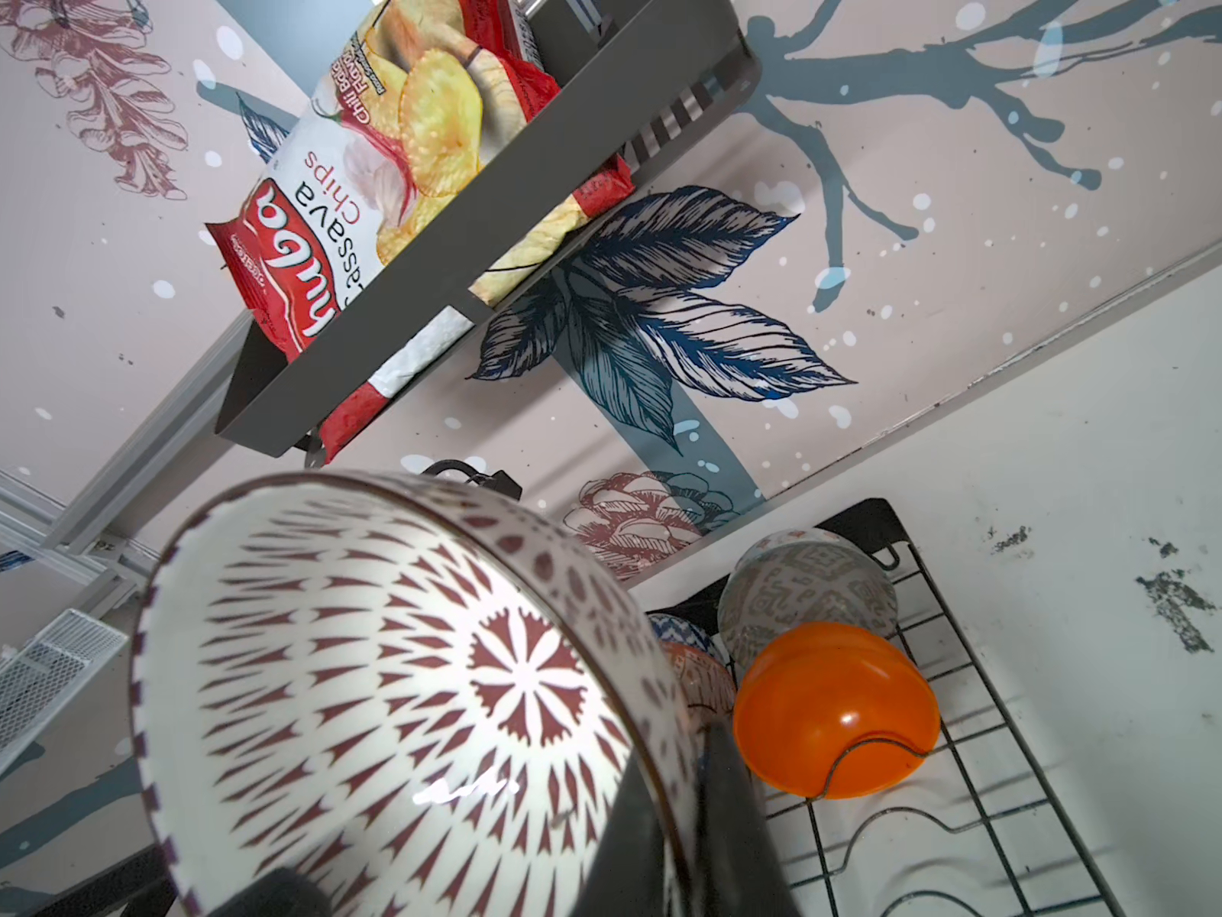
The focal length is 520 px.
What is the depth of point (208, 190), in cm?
41.6
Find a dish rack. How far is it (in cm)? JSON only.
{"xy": [964, 842], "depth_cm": 27.3}
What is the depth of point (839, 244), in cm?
44.6
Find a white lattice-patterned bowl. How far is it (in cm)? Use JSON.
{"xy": [404, 682], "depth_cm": 12.7}
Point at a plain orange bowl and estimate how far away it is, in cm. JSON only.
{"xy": [832, 689], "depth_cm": 28.6}
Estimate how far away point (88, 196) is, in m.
0.414
